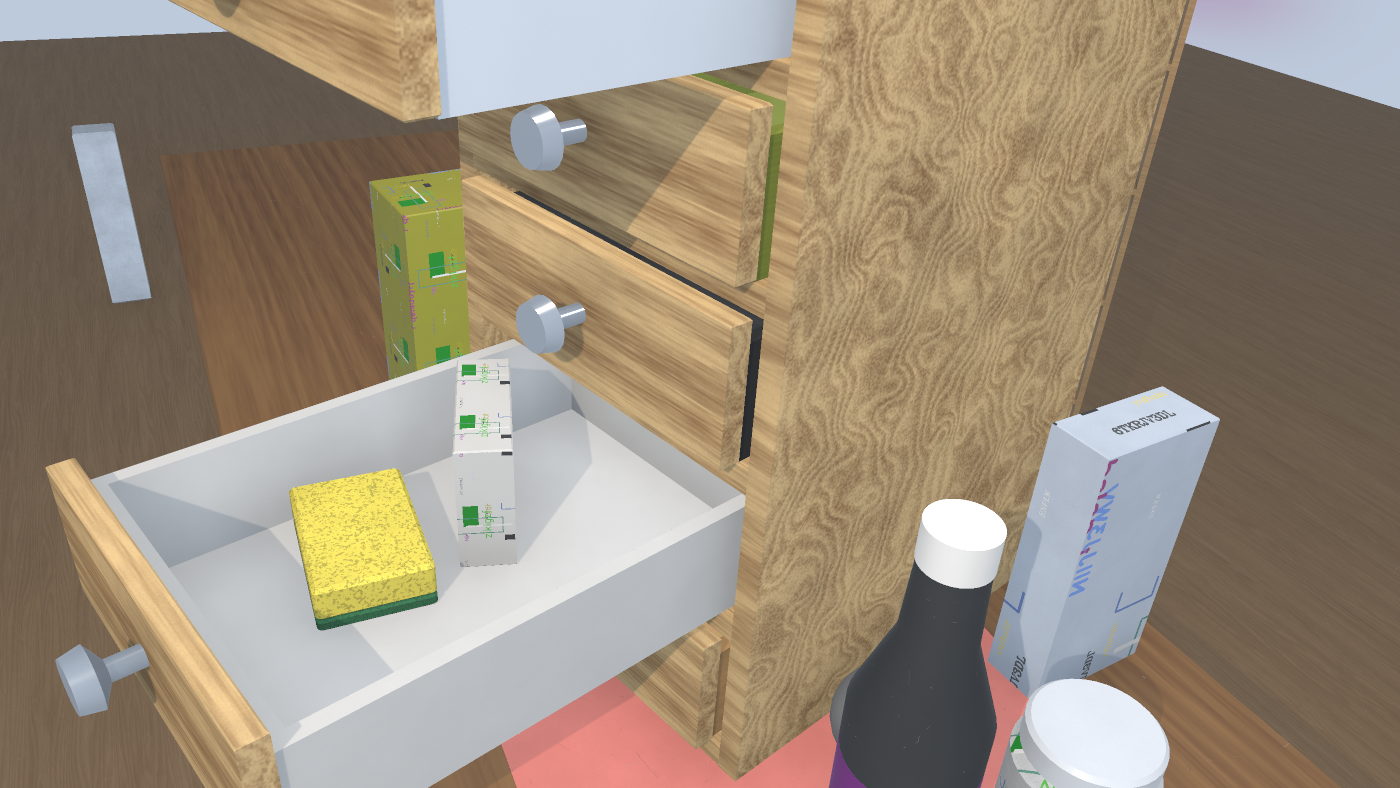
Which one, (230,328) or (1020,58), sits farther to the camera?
(230,328)

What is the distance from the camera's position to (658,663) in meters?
0.563

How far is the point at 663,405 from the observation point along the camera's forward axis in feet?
1.597

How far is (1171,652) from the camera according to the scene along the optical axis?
0.669m

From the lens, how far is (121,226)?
2.332 meters

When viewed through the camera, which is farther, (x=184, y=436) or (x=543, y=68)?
(x=184, y=436)

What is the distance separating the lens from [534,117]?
444 millimetres

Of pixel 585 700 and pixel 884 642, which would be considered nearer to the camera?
pixel 884 642

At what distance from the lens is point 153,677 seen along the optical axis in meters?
0.431

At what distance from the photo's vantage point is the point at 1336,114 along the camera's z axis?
174.84 inches

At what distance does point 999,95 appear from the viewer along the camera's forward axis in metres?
0.461

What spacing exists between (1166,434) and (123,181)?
2315 mm

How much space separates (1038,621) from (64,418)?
1968mm

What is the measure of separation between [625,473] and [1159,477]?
0.289 m

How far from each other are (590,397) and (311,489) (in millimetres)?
173

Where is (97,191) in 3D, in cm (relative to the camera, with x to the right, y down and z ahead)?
(-126.9, -42.7, 227.7)

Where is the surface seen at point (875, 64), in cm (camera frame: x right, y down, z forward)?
(6.4, -12.0, 39.5)
